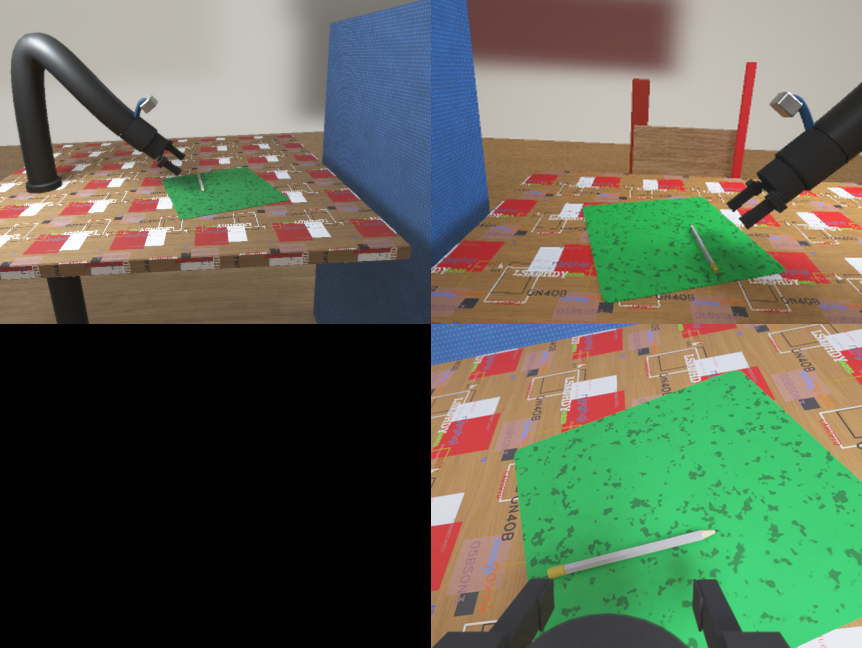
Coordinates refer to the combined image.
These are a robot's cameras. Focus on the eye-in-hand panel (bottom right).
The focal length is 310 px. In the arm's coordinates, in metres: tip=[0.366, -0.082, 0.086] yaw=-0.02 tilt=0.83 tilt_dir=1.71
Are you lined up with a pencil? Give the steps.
Pencil: at (629, 553)
Going straight down, the gripper lands at: (641, 620)
Gap right in the picture ≈ -0.009 m
Gap up in the picture ≈ 0.045 m
Picture right, in the arm's axes = (cos(yaw), sin(yaw)) = (cos(-0.02), sin(-0.02)) = (1.000, -0.020)
Picture up, in the arm's axes = (-sin(yaw), cos(yaw)) = (0.020, 1.000)
Move = gap right × picture right + gap up × picture up = -0.009 × (1.000, -0.020) + 0.045 × (0.020, 1.000) = (-0.008, 0.045) m
Goal = tip + move = (0.366, -0.082) + (-0.008, 0.045) = (0.358, -0.037) m
Distance to move = √((-0.008)² + 0.045²) = 0.046 m
Lined up (within 0.02 m)? 0.046 ≥ 0.02, so no
